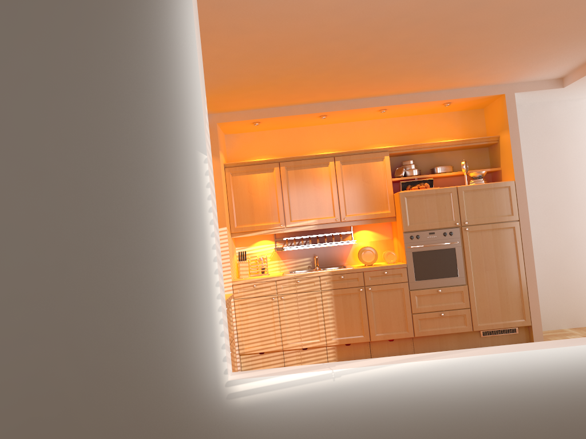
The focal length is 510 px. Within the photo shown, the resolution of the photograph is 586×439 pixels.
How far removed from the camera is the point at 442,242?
205 inches

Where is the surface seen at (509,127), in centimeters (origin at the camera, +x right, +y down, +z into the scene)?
(223, -95, 524)

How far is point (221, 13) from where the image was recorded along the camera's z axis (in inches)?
118

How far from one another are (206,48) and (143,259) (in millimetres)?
2255

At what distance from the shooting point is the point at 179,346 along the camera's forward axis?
1662 millimetres

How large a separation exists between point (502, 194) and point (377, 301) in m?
1.70

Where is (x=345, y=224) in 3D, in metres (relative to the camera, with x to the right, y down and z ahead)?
(0.58, 0.06, 5.51)

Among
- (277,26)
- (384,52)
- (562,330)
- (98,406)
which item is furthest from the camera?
(562,330)

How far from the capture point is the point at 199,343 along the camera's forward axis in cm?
166

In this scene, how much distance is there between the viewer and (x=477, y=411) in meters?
1.65

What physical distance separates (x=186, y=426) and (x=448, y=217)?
412cm

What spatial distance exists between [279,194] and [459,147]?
2059mm

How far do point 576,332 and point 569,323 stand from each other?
9.9 inches

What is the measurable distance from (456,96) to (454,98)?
3 centimetres

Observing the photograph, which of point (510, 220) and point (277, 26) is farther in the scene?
point (510, 220)

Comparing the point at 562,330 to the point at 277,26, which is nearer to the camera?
the point at 277,26

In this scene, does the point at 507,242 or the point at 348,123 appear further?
the point at 348,123

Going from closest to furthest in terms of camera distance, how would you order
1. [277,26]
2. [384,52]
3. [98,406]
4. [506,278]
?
1. [98,406]
2. [277,26]
3. [384,52]
4. [506,278]

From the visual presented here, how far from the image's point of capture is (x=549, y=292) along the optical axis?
5770 millimetres

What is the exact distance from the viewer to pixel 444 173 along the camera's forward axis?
5525mm

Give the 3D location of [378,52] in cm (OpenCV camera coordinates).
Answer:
(66, -129, 392)

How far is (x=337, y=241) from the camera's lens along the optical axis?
579cm

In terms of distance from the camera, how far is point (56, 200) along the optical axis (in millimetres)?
1680
